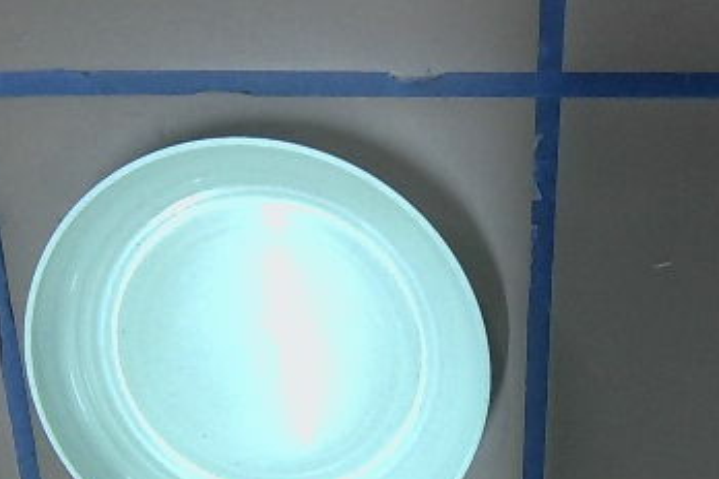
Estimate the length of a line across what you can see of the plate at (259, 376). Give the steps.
Real span ≈ 19.5 cm
Opposite edges: (25, 357), (486, 357)
Apparent span = 486 - 25 = 461 px
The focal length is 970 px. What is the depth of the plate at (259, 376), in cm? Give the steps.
Distance = focal length × real span / apparent span = 970 × 19.5 / 461 = 41.0 cm
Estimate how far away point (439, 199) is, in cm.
40.0
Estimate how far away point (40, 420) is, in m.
0.447
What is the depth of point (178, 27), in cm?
38.3
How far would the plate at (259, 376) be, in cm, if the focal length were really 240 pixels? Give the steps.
Distance = focal length × real span / apparent span = 240 × 19.5 / 461 = 10.2 cm
